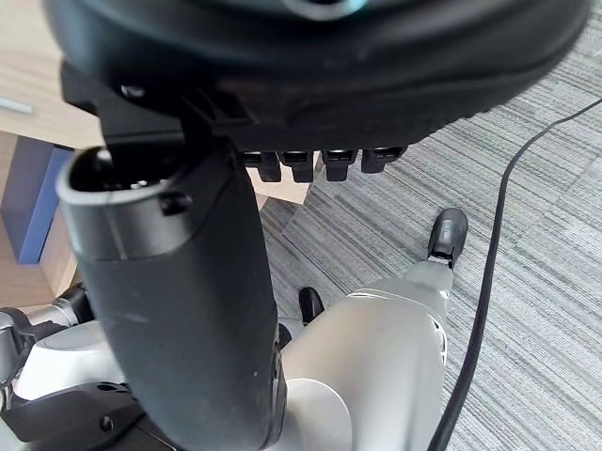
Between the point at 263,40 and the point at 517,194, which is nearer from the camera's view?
the point at 263,40

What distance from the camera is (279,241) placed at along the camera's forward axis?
2.845 ft

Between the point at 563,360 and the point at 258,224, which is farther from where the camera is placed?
the point at 563,360

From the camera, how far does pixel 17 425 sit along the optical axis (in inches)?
4.41

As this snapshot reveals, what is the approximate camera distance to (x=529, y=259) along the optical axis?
0.571 m

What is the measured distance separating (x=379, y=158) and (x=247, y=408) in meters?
0.077

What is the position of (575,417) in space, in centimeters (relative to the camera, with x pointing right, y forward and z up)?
(51.3, 51.9, -35.9)

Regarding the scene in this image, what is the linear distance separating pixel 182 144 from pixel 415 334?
230mm

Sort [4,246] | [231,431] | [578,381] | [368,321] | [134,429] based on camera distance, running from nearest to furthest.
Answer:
[231,431] < [134,429] < [368,321] < [578,381] < [4,246]

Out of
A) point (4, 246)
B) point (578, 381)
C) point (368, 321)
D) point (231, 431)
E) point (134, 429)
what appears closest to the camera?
point (231, 431)

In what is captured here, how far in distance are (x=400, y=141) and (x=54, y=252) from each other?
0.821 metres

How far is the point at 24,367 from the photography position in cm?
24.7

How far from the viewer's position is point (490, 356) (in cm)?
59.2

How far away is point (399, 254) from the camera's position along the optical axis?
0.689 meters

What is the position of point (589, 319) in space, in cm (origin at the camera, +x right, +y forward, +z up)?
(53.2, 52.0, -17.0)

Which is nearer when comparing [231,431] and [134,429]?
[231,431]

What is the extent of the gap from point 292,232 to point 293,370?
0.687 meters

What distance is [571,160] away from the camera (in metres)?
0.548

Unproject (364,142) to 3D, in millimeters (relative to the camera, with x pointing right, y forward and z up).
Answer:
(14, 67, 21)

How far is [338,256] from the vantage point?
30.17 inches

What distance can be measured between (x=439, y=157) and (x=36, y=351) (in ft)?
2.424

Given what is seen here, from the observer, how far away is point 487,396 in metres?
0.589

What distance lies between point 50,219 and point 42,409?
0.684 m
